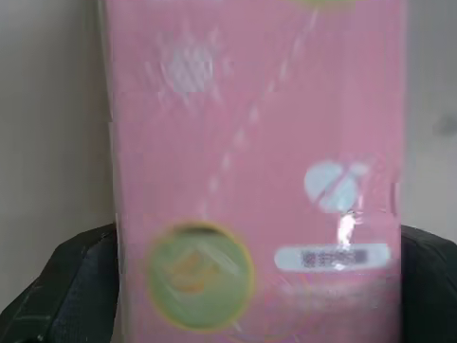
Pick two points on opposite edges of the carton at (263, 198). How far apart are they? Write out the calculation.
Actual size: about 5.6 cm
Opposite edges: (115, 198), (396, 198)
Size in pixels = 396 - 115 = 281 px
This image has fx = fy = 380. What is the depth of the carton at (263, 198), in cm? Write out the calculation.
Depth = focal length * actual size / size in pixels = 380 * 5.6 / 281 = 7.6 cm
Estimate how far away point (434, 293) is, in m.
0.069
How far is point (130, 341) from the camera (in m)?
0.078
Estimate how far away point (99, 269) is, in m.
0.082
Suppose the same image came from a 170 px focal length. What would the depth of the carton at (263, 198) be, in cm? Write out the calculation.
Depth = focal length * actual size / size in pixels = 170 * 5.6 / 281 = 3.4 cm
